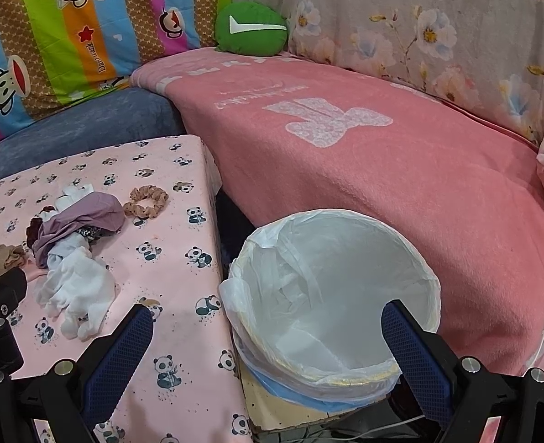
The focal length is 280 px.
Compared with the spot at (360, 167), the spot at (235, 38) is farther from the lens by 67.2 centimeters.
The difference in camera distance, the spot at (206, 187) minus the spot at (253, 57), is -60.2 centimeters.
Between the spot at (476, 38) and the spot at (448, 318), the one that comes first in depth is the spot at (448, 318).
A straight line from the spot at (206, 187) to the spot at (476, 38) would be 88.8 centimeters long.
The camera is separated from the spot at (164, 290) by 30.2 centimeters.
